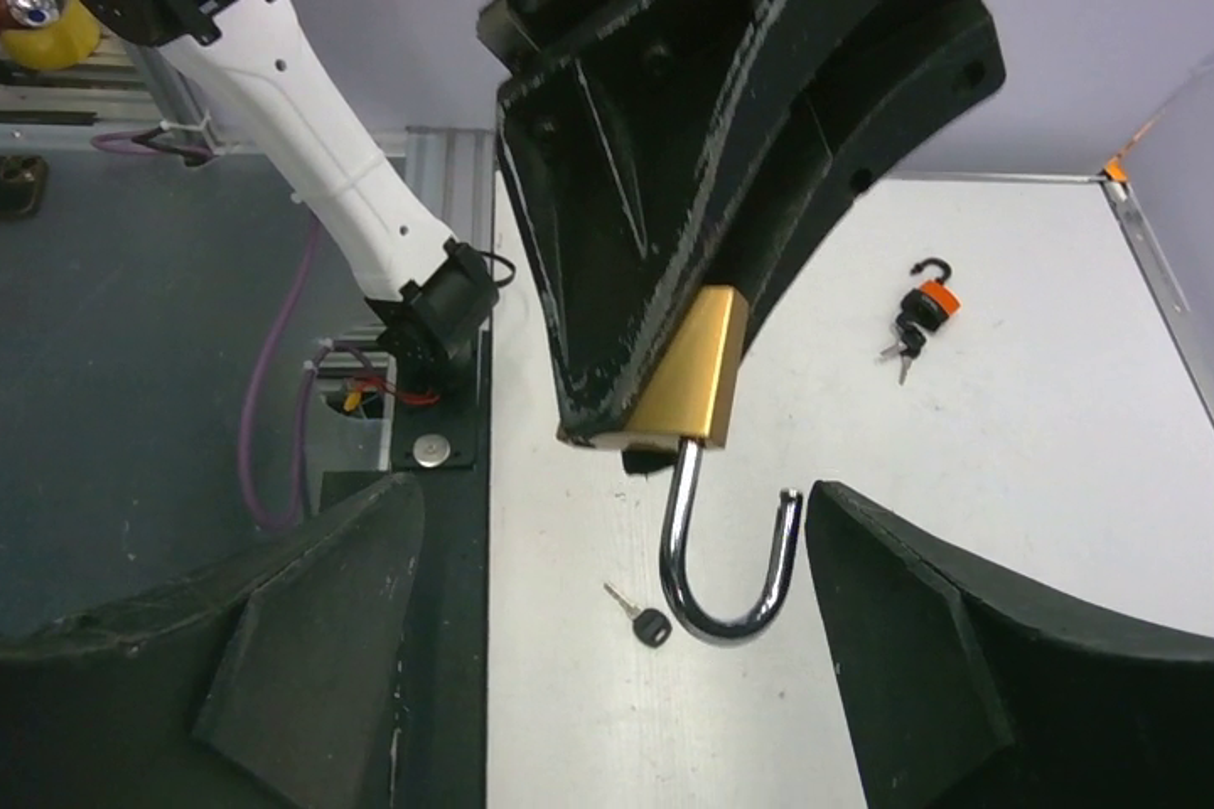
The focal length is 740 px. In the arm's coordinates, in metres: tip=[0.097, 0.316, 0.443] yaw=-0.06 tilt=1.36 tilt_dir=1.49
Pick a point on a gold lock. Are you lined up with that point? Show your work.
Gold lock: at (683, 405)
Going straight down, the gripper lands at: (564, 709)
Error right in the image ~ 0.011 m
Error up in the image ~ 0.010 m
Image right, in the arm's axes = (cos(yaw), sin(yaw)) = (cos(-0.06), sin(-0.06)) = (0.998, -0.060)
Image up, in the arm's axes = (-sin(yaw), cos(yaw)) = (0.060, 0.998)
Move = error right * image right + error up * image up = 0.011 * (0.998, -0.060) + 0.010 * (0.060, 0.998) = (0.012, 0.009) m
Target = tip + move = (0.097, 0.316) + (0.012, 0.009) = (0.109, 0.325) m
Length of the move = sqrt(0.012**2 + 0.009**2) = 0.015 m
Lined up (within 0.02 m)? 0.015 < 0.02, so yes
